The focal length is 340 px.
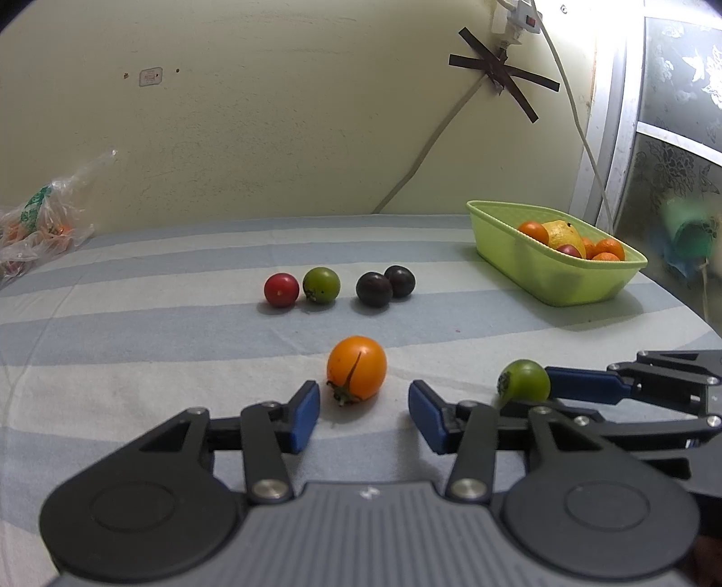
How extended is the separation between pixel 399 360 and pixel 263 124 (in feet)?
1.199

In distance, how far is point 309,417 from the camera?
0.125 meters

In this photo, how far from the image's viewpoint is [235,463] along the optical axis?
0.423 feet

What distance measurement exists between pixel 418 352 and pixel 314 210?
1.098 ft

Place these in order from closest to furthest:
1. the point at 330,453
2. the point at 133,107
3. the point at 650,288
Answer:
the point at 330,453 < the point at 133,107 < the point at 650,288

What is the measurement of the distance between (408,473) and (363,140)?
431 mm

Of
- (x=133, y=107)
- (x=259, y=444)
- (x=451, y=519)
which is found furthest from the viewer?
(x=133, y=107)

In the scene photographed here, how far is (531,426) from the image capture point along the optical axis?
8.7 cm

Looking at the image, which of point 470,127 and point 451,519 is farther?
point 470,127

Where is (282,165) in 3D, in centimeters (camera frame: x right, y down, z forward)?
(-12.0, -19.9, 42.2)

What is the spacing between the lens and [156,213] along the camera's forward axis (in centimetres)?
39.5

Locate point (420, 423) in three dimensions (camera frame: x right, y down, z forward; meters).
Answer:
(0.021, 0.046, 0.132)

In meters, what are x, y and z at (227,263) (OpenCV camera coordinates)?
(-0.136, -0.045, 0.299)

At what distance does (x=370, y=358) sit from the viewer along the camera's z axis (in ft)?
0.530

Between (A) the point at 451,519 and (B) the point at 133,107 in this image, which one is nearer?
(A) the point at 451,519

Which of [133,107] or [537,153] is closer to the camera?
[133,107]

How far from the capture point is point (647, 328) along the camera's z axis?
0.253 m

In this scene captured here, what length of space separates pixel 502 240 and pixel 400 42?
32.5cm

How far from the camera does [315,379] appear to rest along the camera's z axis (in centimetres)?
18.2

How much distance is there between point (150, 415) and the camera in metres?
0.143

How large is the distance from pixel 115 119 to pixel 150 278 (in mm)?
269

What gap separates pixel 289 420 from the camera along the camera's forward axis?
10.6cm

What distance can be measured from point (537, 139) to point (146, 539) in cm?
66.9
